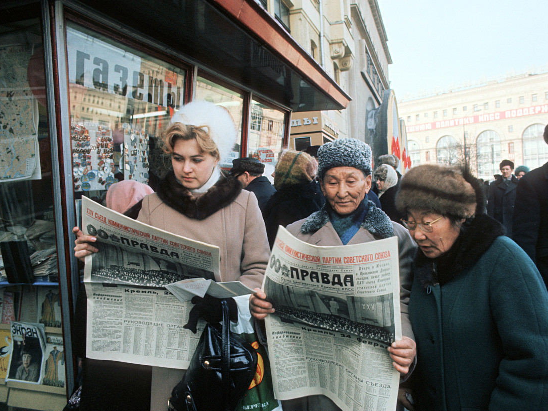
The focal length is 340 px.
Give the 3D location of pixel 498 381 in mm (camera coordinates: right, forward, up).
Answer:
(691, 1031, -540)

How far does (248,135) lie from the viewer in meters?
4.64

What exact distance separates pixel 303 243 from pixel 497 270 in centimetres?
62

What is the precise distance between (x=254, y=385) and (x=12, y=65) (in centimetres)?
248

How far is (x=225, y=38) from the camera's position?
281cm

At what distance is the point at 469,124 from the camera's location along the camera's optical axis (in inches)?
2480

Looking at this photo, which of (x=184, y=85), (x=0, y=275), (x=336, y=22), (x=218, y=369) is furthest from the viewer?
(x=336, y=22)

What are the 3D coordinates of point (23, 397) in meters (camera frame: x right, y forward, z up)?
(-1.70, 2.32, -1.30)

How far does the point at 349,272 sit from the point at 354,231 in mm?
478

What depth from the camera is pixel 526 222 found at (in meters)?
2.32

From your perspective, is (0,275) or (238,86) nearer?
(0,275)

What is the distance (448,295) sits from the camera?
115 centimetres

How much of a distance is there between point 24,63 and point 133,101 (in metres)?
0.78

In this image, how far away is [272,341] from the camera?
4.19ft

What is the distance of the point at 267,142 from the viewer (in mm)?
5256

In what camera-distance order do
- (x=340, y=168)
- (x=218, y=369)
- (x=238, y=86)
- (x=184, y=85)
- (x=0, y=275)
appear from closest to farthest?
(x=218, y=369) < (x=340, y=168) < (x=0, y=275) < (x=184, y=85) < (x=238, y=86)

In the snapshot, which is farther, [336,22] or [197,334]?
[336,22]

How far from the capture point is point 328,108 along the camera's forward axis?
559 cm

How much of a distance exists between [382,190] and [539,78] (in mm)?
68433

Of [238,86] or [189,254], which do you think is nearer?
[189,254]

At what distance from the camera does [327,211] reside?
162cm

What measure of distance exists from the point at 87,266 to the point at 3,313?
4.88ft

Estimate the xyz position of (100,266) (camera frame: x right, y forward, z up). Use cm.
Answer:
(-73, 143, -26)
